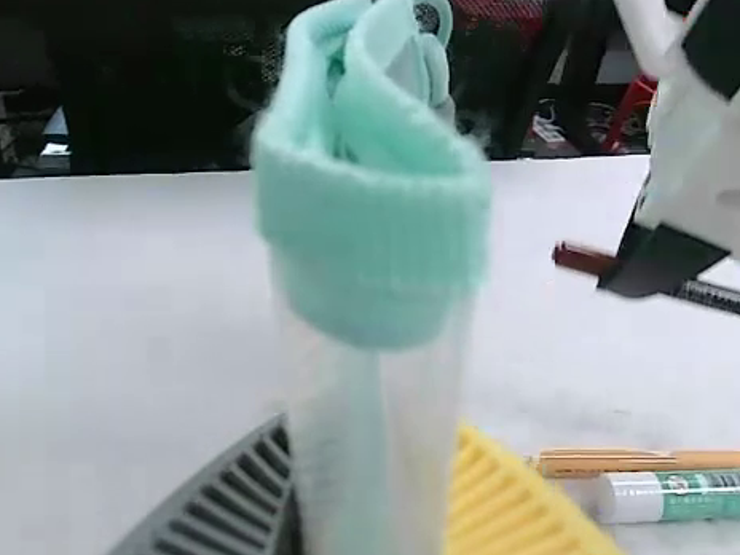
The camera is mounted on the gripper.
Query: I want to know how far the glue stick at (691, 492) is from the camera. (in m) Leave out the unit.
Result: 0.290
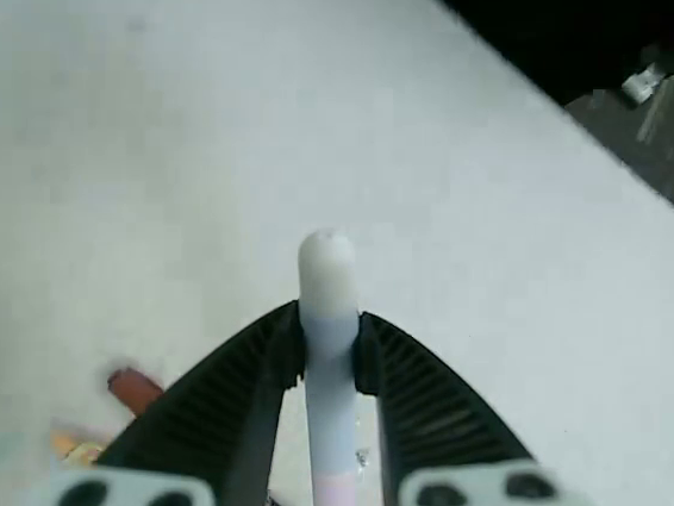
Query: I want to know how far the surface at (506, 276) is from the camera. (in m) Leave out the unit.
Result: 0.342
